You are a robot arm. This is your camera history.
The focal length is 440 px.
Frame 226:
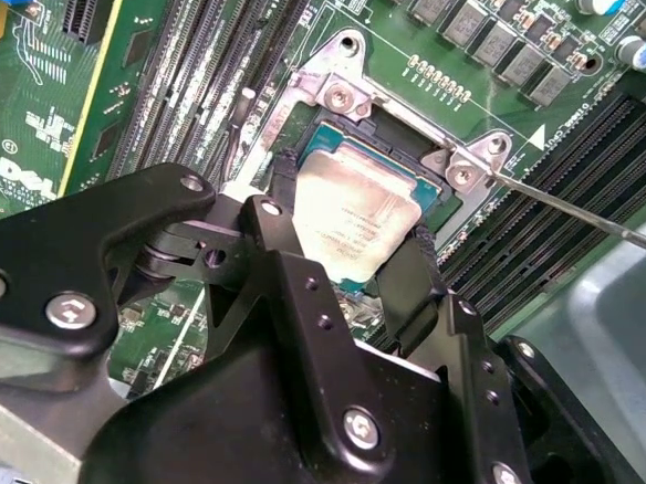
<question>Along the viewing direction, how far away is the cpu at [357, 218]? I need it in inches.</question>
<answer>5.8</answer>
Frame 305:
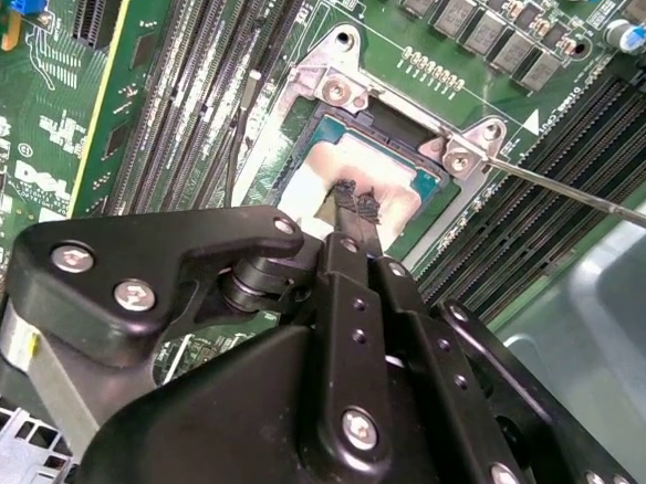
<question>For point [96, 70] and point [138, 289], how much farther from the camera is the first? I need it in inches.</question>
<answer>2.7</answer>
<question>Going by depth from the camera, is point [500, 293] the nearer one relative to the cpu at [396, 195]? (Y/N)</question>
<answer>N</answer>
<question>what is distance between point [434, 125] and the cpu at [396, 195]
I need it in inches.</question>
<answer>1.0</answer>
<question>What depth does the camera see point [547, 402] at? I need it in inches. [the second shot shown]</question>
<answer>3.9</answer>
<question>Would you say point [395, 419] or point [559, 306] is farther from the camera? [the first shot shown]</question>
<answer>point [559, 306]</answer>
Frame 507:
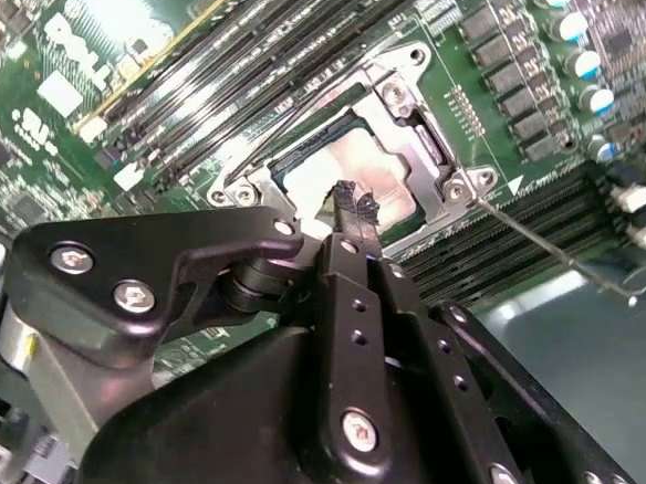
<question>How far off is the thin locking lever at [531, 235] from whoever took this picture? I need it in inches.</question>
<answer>7.3</answer>
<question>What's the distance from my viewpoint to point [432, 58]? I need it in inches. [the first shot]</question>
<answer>5.0</answer>
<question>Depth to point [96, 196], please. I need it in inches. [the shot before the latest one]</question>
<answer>5.6</answer>
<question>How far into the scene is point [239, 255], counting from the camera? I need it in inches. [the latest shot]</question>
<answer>3.9</answer>
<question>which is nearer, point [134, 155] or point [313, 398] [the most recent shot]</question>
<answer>point [313, 398]</answer>
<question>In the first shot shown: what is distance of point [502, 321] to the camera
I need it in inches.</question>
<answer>7.0</answer>
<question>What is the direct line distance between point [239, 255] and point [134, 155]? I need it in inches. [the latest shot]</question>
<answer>3.6</answer>
